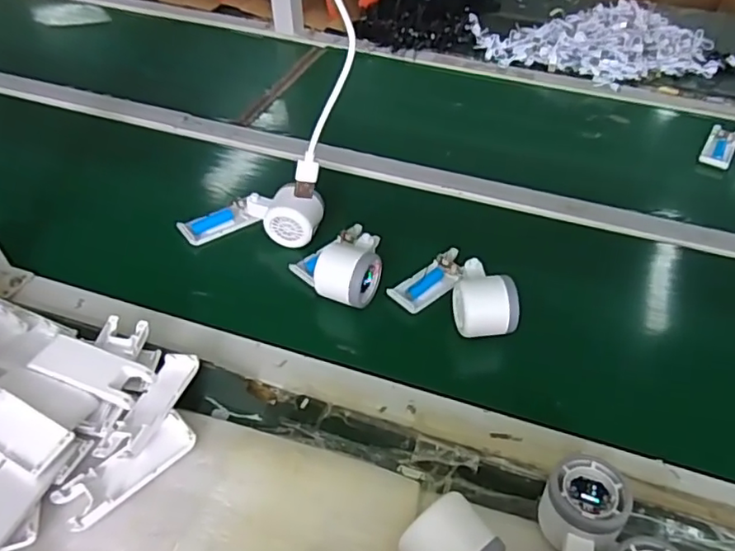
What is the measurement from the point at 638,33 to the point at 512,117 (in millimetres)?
323

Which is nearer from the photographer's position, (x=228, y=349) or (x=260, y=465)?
(x=260, y=465)

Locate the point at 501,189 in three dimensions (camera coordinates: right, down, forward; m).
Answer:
(0.181, -0.116, 0.763)

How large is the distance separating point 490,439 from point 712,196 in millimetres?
538

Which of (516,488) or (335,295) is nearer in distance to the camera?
(516,488)

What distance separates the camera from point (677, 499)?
0.443m

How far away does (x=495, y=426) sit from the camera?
49.4 centimetres

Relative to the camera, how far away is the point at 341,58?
3.450 ft

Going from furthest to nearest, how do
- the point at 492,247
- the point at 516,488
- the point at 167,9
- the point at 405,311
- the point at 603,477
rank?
the point at 167,9, the point at 492,247, the point at 405,311, the point at 516,488, the point at 603,477

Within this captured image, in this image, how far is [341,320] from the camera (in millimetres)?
611

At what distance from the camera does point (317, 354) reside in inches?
22.02

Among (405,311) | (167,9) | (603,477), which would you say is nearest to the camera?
(603,477)

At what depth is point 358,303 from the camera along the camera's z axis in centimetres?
58.0

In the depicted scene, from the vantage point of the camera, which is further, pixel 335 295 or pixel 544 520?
pixel 335 295

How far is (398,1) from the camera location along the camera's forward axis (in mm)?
1097

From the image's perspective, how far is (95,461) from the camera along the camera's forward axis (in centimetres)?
47.1

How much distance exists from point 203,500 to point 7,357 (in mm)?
230

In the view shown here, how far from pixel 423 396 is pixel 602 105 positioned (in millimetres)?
639

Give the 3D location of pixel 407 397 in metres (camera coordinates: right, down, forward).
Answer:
(0.037, 0.111, 0.515)

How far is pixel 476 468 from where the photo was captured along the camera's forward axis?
470 millimetres

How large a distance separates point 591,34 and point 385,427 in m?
0.793

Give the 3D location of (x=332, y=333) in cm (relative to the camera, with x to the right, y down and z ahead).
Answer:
(-3.6, 6.1, 59.8)

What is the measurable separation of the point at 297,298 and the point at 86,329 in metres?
0.205
